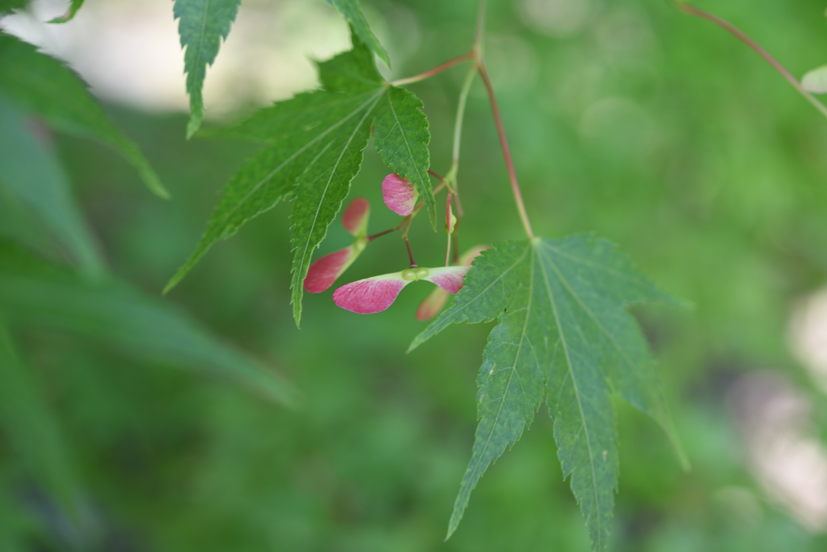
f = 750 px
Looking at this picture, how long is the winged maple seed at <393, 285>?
23 millimetres

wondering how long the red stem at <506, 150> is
35 millimetres

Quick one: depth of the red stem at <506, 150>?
141 millimetres

